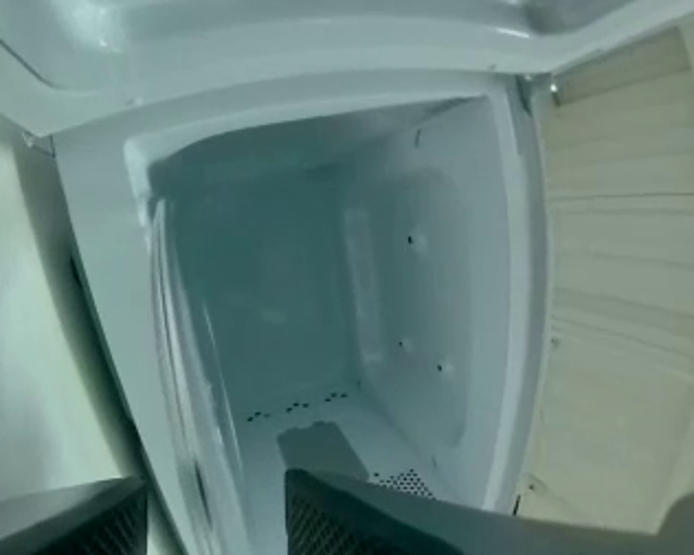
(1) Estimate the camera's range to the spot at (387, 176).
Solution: Approximately 27.8 cm.
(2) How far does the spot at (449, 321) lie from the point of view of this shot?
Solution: Close to 24.9 cm.
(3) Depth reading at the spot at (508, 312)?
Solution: It's about 19.3 cm away.
